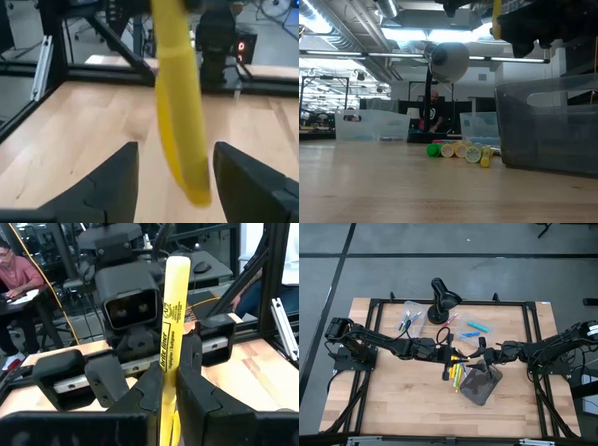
The yellow marker at (x=178, y=89) is at a depth of 8.7 centimeters.
Measured in the wrist cam image, the yellow marker at (x=178, y=89)'s vertical distance from the end effector's aim line is 3.3 centimeters up.
